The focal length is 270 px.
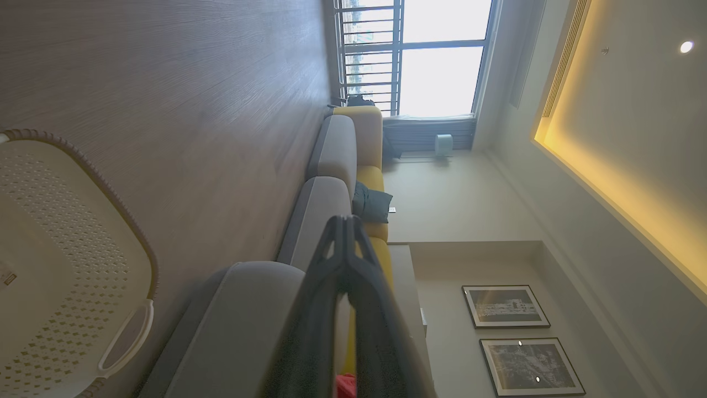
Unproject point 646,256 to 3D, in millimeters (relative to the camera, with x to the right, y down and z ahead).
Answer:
(2054, 454, 1774)

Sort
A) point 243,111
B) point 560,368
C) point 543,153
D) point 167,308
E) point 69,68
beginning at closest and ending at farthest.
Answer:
point 69,68 → point 167,308 → point 243,111 → point 560,368 → point 543,153

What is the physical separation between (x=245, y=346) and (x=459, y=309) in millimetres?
2281

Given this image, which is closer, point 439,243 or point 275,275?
point 275,275

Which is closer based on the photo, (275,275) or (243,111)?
(275,275)

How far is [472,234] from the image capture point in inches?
104.54

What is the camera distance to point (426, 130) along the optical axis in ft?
12.595

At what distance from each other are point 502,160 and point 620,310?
86.98 inches

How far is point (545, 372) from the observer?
1957 millimetres

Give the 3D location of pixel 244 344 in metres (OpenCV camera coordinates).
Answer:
(-0.218, 0.312, 0.548)

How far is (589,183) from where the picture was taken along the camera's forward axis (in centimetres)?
233.6

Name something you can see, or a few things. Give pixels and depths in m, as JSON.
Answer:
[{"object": "seat", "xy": [232, 332], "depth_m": 0.568}, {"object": "basket", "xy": [66, 249], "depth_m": 0.392}]

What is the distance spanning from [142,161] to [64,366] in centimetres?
39.9

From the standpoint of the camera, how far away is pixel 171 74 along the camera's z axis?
675 mm

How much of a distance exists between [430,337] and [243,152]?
2.025 meters

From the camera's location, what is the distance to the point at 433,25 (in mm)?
3314

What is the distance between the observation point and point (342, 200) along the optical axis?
1.694 meters

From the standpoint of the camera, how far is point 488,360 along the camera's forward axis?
203.7 centimetres
